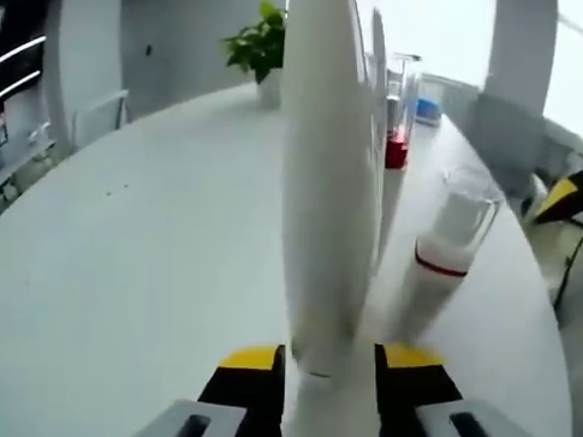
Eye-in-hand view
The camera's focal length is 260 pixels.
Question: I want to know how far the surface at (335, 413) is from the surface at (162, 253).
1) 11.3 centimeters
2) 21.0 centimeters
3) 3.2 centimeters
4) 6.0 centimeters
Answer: 2

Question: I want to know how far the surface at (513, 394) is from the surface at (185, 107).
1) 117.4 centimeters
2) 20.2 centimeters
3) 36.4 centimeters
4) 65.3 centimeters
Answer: 1

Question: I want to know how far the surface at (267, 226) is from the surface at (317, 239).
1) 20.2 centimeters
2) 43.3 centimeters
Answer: 1

